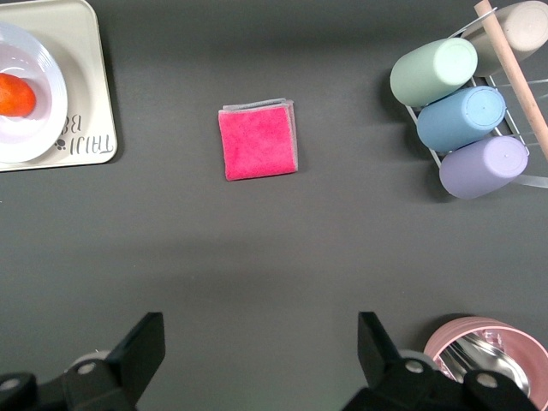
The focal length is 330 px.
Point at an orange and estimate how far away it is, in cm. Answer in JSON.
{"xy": [18, 98], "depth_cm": 53.0}
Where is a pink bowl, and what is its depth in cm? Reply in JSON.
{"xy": [522, 347], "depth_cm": 53.3}
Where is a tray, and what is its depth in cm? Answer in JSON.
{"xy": [65, 26], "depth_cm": 54.6}
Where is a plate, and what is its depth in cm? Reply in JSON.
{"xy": [27, 136], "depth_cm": 56.8}
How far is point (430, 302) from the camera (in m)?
0.588
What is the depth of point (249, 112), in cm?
53.2
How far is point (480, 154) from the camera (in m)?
0.406
